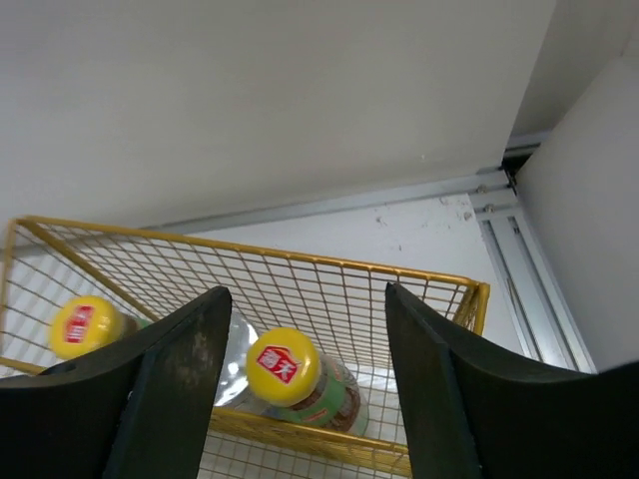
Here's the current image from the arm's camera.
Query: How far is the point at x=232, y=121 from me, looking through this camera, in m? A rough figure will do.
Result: 0.40 m, roughly.
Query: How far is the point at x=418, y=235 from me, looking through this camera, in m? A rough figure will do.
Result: 0.46 m, roughly.
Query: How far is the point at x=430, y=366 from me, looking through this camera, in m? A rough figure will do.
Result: 0.09 m, roughly.
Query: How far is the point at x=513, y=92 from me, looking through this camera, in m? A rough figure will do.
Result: 0.41 m, roughly.
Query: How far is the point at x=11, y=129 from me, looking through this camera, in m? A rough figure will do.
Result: 0.39 m, roughly.
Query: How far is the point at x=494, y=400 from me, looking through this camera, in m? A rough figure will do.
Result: 0.06 m, roughly.
